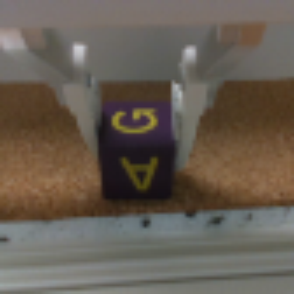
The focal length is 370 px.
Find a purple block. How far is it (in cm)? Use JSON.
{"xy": [138, 141], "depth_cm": 16.2}
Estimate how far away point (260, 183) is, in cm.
20.1
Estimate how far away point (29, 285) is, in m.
0.147
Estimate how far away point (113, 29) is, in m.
0.431
